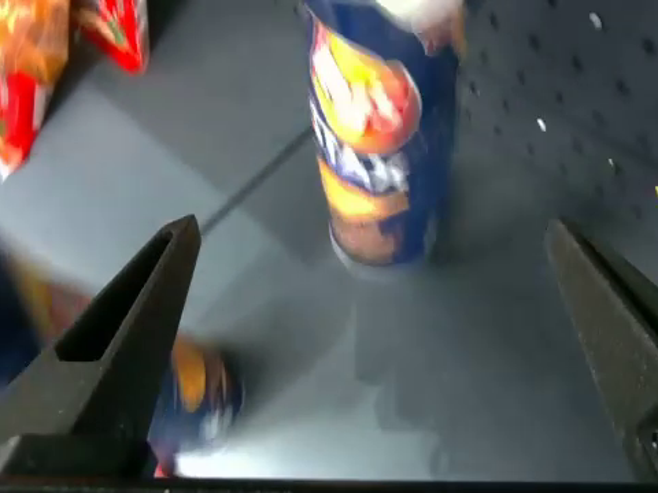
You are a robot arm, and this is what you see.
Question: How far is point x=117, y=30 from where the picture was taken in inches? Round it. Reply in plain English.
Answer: Approximately 14 inches.

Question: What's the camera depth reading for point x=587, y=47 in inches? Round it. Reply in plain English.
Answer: It's about 9 inches away.

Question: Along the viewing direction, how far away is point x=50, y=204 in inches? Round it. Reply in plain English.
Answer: 13 inches.

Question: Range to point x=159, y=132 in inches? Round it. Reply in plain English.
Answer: Its depth is about 14 inches.

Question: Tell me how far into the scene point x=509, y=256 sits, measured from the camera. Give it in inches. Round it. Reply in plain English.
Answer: Around 11 inches.

